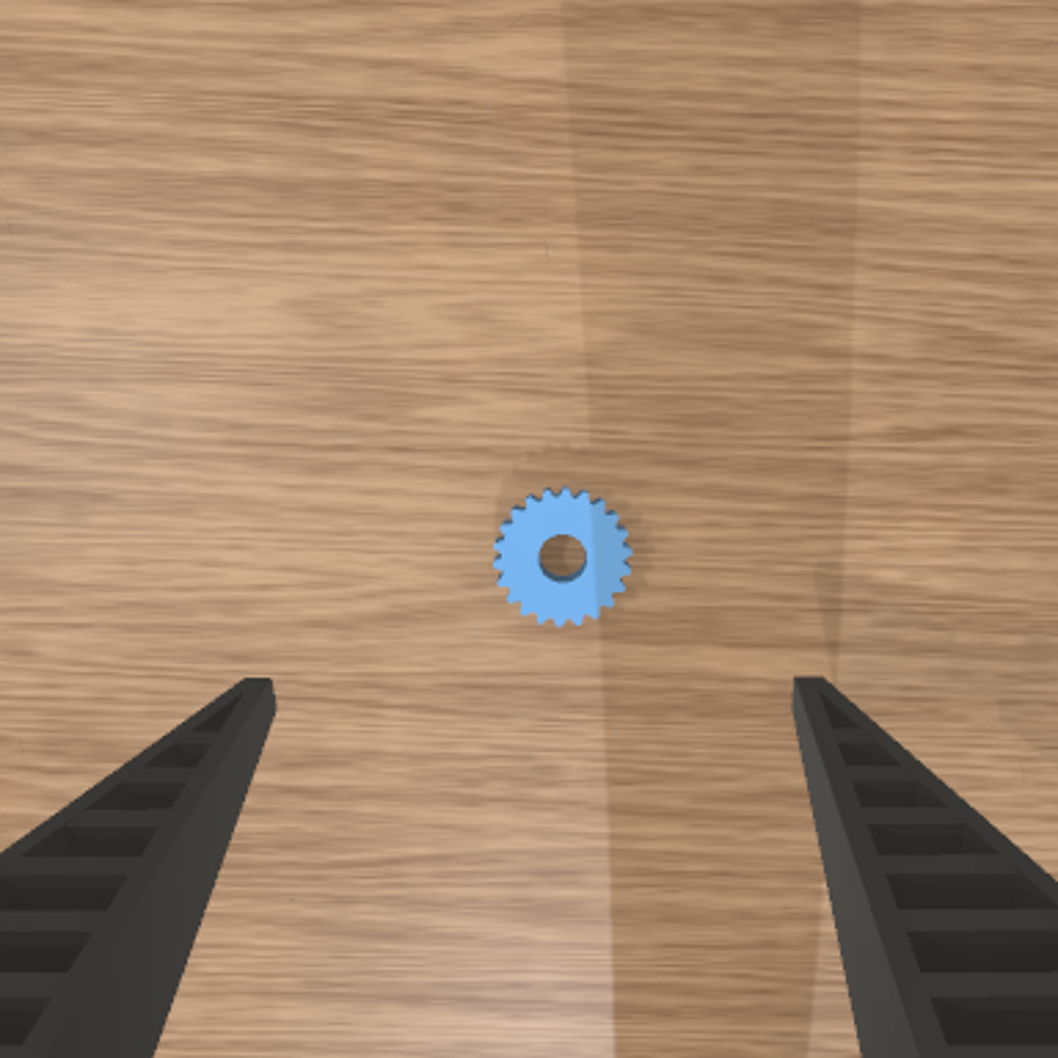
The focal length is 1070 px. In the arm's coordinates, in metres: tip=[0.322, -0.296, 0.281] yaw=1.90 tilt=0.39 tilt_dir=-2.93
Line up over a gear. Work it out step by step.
Gear: pixel (577, 585)
Where the gripper would land: (547, 532)
Offset right in the picture: about 0.009 m
Offset up in the picture: about -0.017 m
Picture right, in the arm's axes = (cos(yaw), sin(yaw)) = (cos(1.90), sin(1.90)) = (-0.323, 0.946)
Picture up, in the arm's axes = (-sin(yaw), cos(yaw)) = (-0.946, -0.323)
Move = offset right * picture right + offset up * picture up = 0.009 * (-0.323, 0.946) + (-0.017) * (-0.946, -0.323) = (0.013, 0.014) m
Goal = tip + move = (0.322, -0.296) + (0.013, 0.014) = (0.335, -0.282) m
Length of the move = sqrt(0.013^2 + 0.014^2) = 0.019 m
Lined up before the move (within 0.02 m)? 0.019 < 0.02, so yes
